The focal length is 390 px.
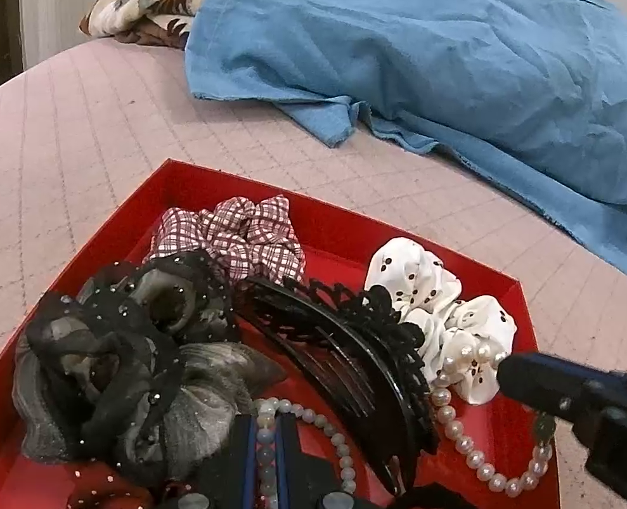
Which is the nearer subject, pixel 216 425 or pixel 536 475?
pixel 216 425

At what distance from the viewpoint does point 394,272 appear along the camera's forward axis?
0.626 feet

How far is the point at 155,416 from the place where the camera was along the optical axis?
0.281 ft

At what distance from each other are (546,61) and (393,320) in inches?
17.80

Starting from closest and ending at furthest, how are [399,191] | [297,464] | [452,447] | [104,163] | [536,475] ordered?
[297,464], [536,475], [452,447], [104,163], [399,191]

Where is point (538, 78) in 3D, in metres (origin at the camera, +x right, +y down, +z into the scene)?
(0.280, -0.229, 0.389)

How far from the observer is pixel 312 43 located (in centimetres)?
40.6

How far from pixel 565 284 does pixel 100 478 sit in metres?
0.40

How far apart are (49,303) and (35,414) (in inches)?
1.25

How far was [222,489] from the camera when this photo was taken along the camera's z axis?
7.4 centimetres

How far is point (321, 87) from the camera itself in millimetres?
425

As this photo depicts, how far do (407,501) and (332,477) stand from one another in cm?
6.9

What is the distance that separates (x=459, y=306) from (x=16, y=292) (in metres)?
0.24

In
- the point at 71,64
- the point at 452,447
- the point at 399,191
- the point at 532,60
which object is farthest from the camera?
the point at 71,64

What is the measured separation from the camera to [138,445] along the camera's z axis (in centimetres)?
8.1

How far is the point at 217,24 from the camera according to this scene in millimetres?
409

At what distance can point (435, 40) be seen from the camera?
1.294 feet

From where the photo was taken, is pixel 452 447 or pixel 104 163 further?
pixel 104 163

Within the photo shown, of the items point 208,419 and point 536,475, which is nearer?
point 208,419

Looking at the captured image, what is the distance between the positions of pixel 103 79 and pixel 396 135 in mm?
360

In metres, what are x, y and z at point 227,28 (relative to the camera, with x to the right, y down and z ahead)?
(-0.093, -0.281, 0.410)

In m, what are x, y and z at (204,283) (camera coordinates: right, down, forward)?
(-0.040, 0.010, 0.139)

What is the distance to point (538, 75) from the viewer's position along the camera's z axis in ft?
1.28
